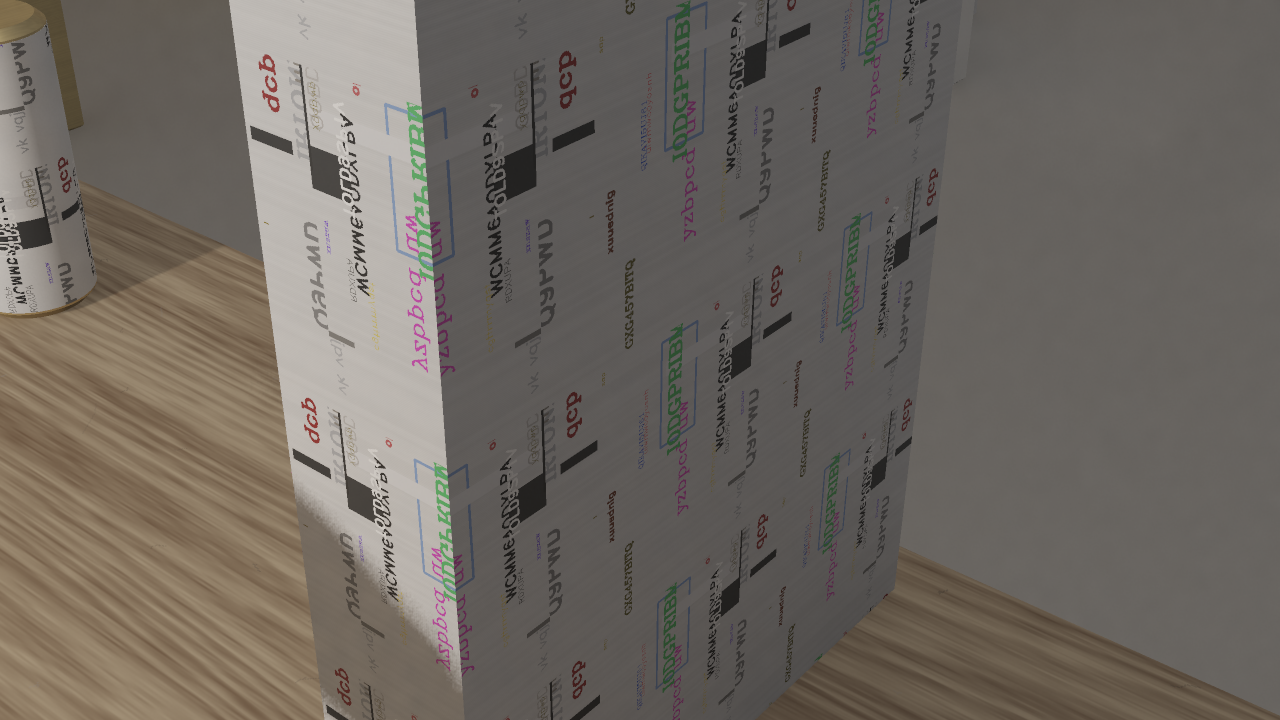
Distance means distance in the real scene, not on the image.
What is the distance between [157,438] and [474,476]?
1.088 ft

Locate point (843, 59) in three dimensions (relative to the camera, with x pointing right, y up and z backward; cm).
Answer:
(5.2, 7.6, -39.7)

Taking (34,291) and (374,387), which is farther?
(34,291)

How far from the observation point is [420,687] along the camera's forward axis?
370 millimetres

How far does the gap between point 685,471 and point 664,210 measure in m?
0.08

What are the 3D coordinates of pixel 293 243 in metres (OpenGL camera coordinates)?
(-0.073, 0.025, -0.329)

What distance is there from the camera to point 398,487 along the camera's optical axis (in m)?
0.34

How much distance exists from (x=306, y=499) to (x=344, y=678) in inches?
2.09

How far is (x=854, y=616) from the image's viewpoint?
527mm

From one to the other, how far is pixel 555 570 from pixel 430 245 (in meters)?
0.10

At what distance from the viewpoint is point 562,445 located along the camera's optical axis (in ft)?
1.17

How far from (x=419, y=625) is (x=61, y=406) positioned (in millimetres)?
346

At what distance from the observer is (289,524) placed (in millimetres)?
578

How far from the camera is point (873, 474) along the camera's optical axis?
0.50m

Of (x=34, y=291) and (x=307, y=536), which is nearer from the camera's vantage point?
(x=307, y=536)

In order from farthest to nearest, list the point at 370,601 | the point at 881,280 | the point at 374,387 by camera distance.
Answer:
the point at 881,280 → the point at 370,601 → the point at 374,387

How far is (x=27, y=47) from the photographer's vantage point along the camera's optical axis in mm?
652

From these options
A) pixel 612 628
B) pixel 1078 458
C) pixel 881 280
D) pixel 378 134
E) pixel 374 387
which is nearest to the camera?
pixel 378 134

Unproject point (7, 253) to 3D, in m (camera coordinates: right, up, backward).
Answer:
(-0.278, 0.047, -0.686)

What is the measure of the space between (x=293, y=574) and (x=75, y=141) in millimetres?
2182

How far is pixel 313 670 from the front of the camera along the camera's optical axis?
51.0 cm

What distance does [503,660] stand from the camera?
1.204 feet
